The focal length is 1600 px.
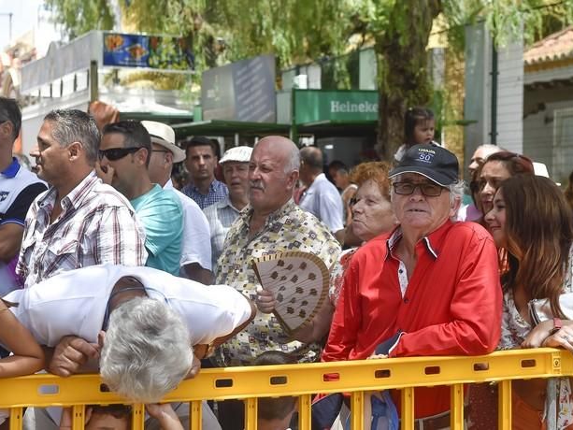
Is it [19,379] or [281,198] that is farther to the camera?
[281,198]

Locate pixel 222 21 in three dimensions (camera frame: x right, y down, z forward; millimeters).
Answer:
(-924, -2778, 22938)

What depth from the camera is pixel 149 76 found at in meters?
30.9

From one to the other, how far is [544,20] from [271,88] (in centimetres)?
550

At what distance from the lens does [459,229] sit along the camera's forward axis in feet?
19.1

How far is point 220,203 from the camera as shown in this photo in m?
11.0

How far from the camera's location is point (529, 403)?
621cm

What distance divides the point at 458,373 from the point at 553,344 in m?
0.51

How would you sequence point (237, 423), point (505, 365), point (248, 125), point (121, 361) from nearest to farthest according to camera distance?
1. point (121, 361)
2. point (505, 365)
3. point (237, 423)
4. point (248, 125)

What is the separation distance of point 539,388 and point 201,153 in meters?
6.79

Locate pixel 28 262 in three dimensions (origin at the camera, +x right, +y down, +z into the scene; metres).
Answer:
(-1.07, 0.20, 6.65)

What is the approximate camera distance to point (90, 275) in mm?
4959

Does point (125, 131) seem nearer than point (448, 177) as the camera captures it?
No

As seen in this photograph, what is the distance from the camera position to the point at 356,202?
7956 mm

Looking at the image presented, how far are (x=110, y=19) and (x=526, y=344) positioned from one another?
19110mm

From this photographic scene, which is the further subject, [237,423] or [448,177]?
[237,423]

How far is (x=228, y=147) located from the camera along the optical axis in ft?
85.1

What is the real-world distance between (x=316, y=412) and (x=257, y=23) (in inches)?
575

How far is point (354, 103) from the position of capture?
2227cm

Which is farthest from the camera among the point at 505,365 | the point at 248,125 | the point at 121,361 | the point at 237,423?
the point at 248,125

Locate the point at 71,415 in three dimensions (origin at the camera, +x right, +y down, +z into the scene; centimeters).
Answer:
(-67, 62, 498)

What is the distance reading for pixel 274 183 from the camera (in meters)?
8.19

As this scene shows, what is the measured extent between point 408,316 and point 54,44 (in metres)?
23.4
